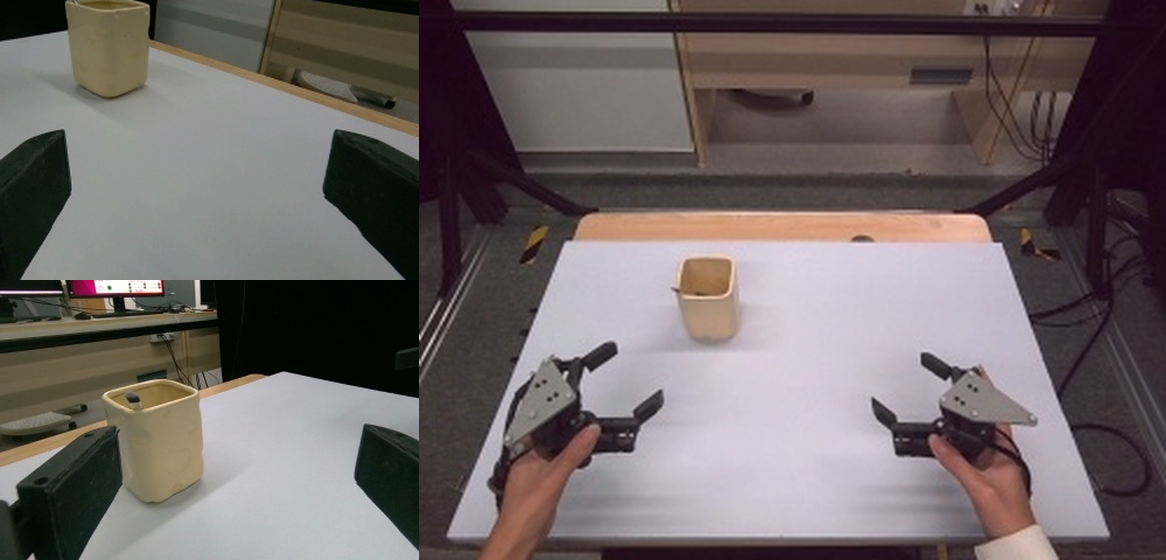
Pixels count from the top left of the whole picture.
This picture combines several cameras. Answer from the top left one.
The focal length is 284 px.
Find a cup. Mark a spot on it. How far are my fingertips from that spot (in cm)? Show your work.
Where the fingertips would meet: pixel (193, 140), depth ≈ 11.2 cm
Cup: pixel (108, 42), depth ≈ 32.1 cm
Ahead = object depth - fingertip depth = 32.1 - 11.2 = 20.9 cm
Right of the fingertips ≈ -8.0 cm
Down from the fingertips ≈ -9.9 cm
Straight-line distance = √(ahead² + right² + down²) = √(20.9² + (-8.0)² + (-9.9)²) = 24.5 cm
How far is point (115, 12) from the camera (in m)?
0.308
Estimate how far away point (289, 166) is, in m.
0.268
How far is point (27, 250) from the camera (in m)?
0.069
